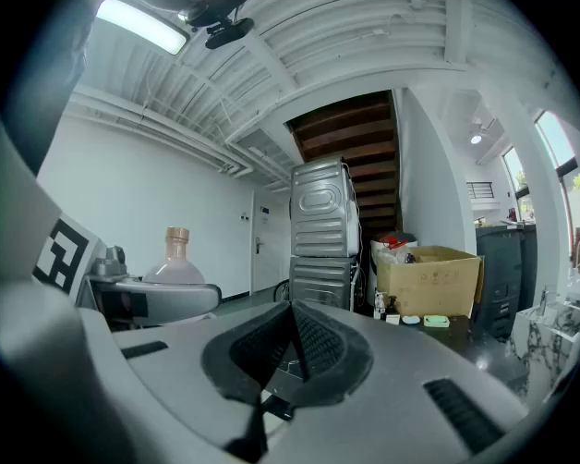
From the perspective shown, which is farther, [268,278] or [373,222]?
[268,278]

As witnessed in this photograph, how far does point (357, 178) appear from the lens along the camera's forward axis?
1.825 meters

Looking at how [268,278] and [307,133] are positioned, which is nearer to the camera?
[307,133]

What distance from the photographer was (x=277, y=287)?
1952mm

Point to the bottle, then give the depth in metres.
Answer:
(176, 262), 0.124 metres

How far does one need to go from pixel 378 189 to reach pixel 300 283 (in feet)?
5.663

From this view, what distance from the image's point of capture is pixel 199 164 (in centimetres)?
183.3

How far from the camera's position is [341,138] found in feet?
4.775

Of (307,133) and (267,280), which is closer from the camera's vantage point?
(307,133)

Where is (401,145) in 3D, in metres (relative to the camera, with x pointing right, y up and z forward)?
(1.504, 1.175, 1.413)

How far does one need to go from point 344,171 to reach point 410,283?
0.922 metres

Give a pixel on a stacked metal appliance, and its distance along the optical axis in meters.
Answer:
(320, 237), 1.071 meters

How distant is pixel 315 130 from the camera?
5.023ft

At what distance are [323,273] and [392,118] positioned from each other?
1819 millimetres

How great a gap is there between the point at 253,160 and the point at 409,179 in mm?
2392

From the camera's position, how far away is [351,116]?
1.245 metres

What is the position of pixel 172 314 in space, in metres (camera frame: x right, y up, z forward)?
(-0.095, -0.067, 0.083)

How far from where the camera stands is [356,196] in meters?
2.124

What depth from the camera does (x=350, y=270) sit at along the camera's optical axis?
933 mm
